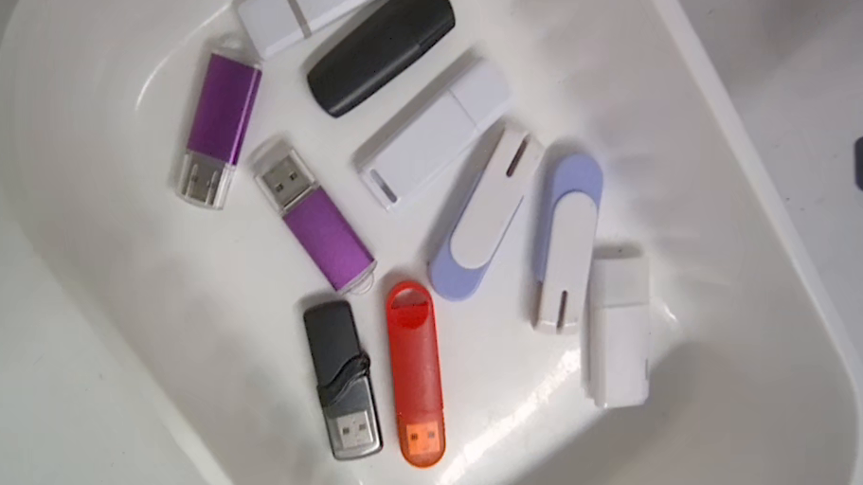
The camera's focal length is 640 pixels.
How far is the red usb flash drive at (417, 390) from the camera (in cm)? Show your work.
Real size ≈ 6.5 cm
Opposite edges: (406, 280), (425, 466)
Size in pixels = √((425 − 406)² + (466 − 280)²) = 187 px
Depth = focal length × real size ÷ size in pixels = 640 × 6.5 ÷ 187 = 22.2 cm
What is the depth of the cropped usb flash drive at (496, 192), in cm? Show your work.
Real size ≈ 6.1 cm
Opposite edges: (443, 296), (528, 133)
Size in pixels = √((528 − 443)² + (296 − 133)²) = 184 px
Depth = focal length × real size ÷ size in pixels = 640 × 6.1 ÷ 184 = 21.2 cm
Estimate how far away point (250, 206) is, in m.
0.224
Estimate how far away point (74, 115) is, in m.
0.215
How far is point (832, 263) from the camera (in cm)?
24.0
